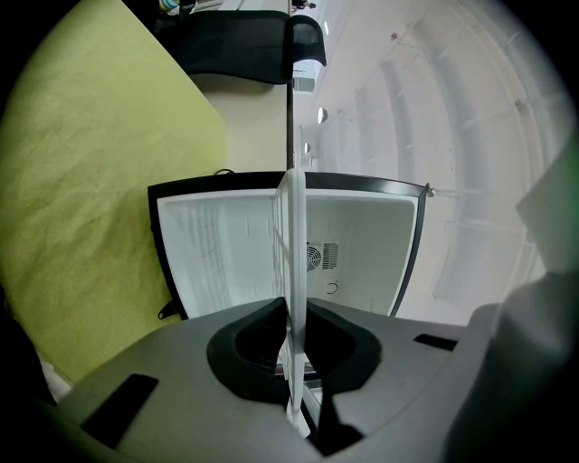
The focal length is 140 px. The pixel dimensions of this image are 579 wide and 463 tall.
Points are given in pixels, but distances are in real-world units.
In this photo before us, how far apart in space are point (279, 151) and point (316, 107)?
364.3 centimetres

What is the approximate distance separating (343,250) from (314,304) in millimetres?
369

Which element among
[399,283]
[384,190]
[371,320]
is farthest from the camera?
[399,283]

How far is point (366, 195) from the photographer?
17.5 cm

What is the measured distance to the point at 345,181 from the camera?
168mm

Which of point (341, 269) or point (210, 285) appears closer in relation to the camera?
point (210, 285)

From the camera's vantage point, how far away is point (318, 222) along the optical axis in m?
0.399

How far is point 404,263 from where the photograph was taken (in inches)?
8.26

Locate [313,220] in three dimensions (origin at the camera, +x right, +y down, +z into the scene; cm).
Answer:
(7.0, -3.0, 39.6)

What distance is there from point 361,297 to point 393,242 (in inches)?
7.72

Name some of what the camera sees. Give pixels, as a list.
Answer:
- shelf (292, 271)

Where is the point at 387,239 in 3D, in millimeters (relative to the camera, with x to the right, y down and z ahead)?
(211, 19, 257)

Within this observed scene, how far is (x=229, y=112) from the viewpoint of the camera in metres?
0.436

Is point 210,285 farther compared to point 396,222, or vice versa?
point 210,285

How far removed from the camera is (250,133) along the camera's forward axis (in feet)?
1.560

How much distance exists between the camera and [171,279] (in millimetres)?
190

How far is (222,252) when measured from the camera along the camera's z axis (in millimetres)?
361

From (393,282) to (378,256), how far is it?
0.229 ft
